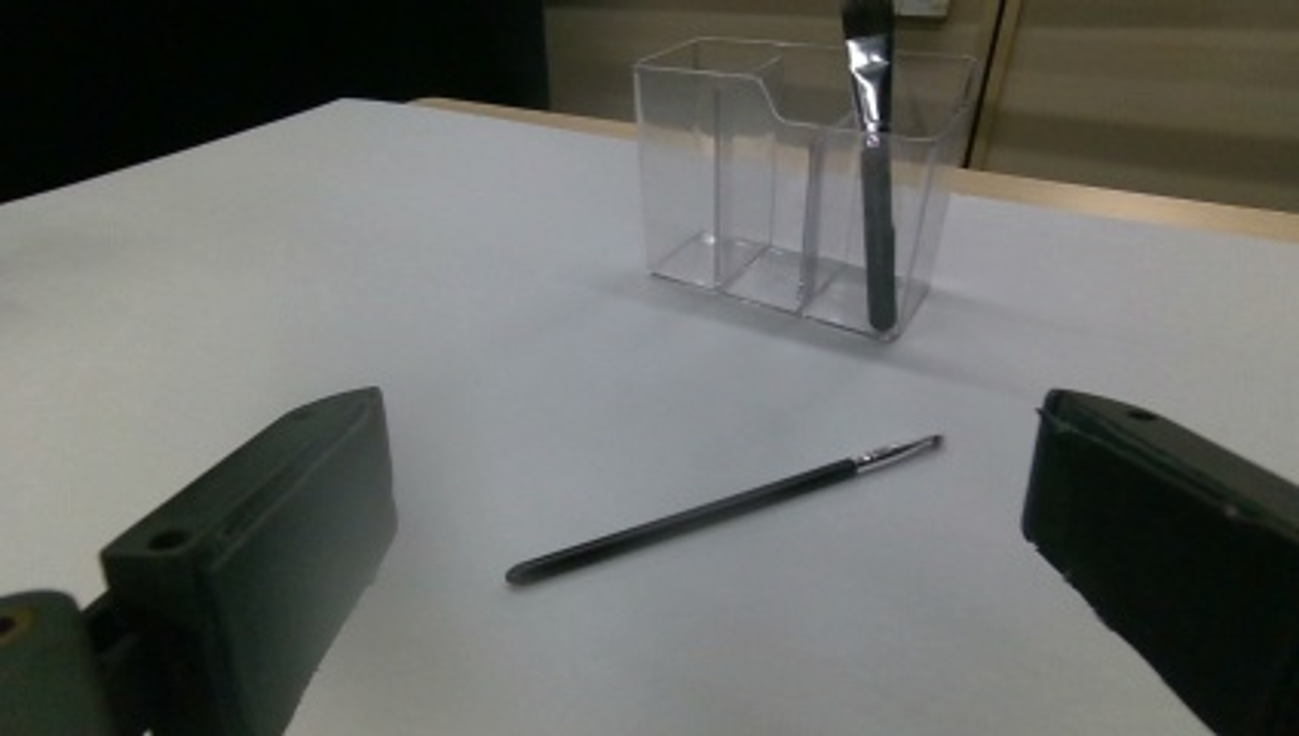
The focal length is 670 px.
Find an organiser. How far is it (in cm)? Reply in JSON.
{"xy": [761, 157], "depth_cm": 26.3}
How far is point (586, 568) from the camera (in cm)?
19.5
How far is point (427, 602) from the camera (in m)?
0.190
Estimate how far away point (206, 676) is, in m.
0.058
